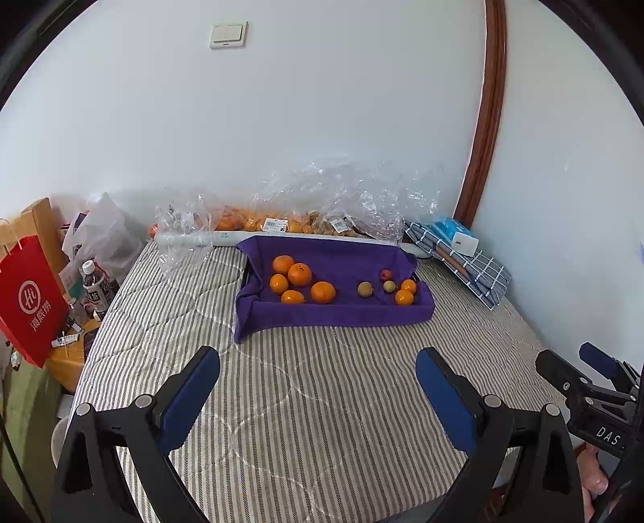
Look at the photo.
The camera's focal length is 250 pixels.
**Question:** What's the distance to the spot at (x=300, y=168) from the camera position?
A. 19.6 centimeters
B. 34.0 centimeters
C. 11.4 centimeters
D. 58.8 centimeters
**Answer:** D

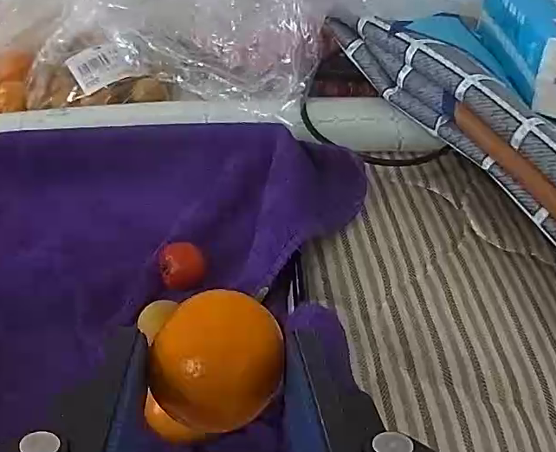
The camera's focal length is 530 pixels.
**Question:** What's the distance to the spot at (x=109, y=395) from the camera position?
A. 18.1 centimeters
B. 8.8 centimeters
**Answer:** B

